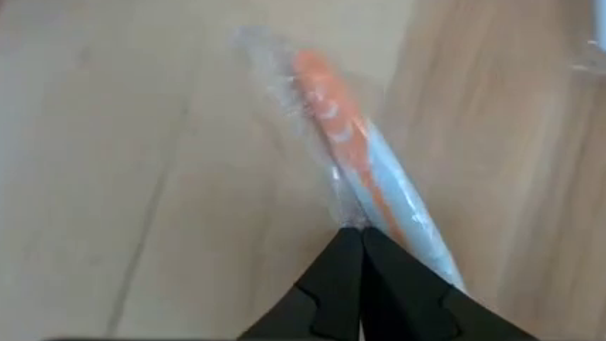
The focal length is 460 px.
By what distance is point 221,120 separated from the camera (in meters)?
0.105

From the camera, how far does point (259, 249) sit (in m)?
0.107

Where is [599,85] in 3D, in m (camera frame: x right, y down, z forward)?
(0.077, -0.022, 0.116)

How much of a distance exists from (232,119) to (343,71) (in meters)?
0.028

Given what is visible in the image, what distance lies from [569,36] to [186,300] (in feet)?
0.376

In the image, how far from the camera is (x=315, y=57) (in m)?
0.107

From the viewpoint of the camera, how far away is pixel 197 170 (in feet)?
0.344

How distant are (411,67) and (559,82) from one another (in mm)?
40

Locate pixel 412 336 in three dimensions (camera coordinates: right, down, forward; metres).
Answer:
(0.015, 0.023, 0.063)

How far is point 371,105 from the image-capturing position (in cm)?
10.9

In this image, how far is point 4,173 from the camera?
100 mm

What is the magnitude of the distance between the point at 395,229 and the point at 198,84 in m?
0.056

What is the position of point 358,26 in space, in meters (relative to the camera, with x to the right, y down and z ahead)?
(0.013, -0.034, 0.108)

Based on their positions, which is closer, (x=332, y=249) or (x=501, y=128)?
(x=332, y=249)

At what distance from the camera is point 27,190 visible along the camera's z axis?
10.1 centimetres

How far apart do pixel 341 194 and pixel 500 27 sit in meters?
0.057

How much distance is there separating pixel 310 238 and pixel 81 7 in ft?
0.237

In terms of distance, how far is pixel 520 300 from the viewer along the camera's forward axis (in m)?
0.115

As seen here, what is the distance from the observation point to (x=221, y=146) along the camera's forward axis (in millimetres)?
105
